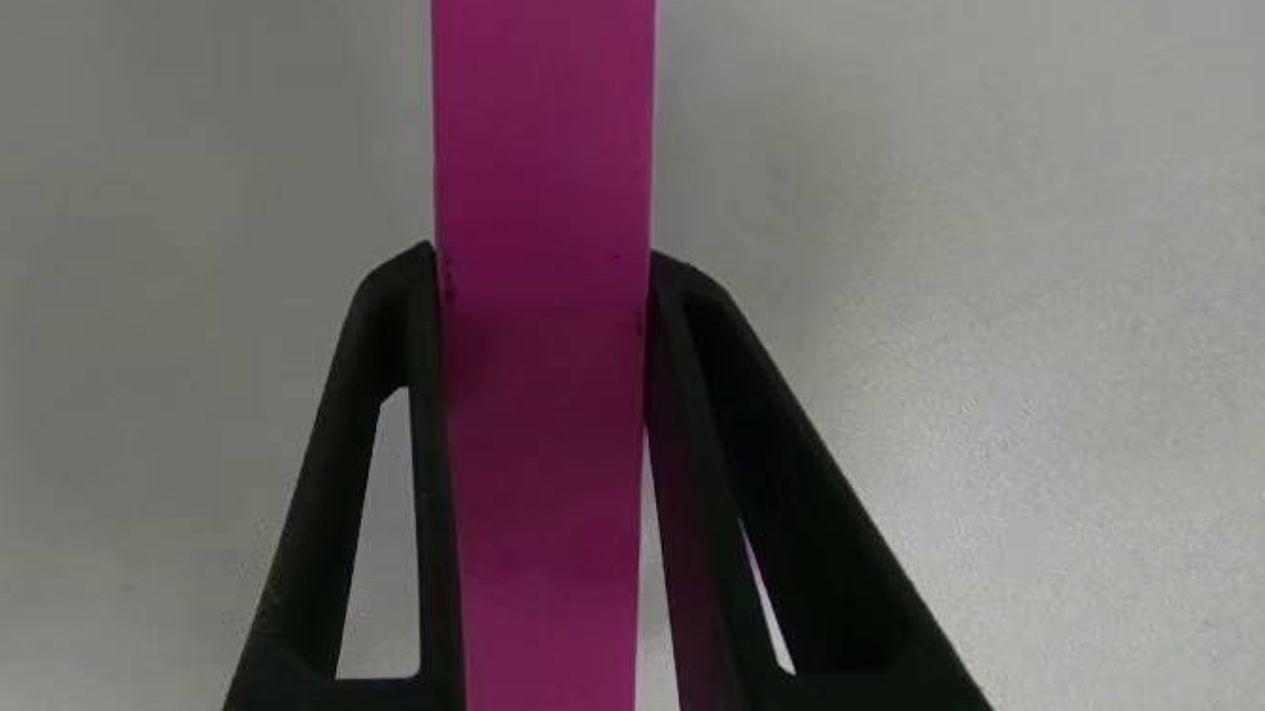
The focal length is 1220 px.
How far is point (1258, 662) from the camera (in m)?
0.157
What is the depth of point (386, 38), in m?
0.145
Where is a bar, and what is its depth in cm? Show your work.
Pixel: (543, 52)
Endpoints: (439, 277), (649, 277)
Size in pixels = 649 − 439 = 210 px
Real size ≈ 2.0 cm
Distance from the camera = focal length × real size / size in pixels = 1220 × 2.0 / 210 = 11.6 cm
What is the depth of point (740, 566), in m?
0.088
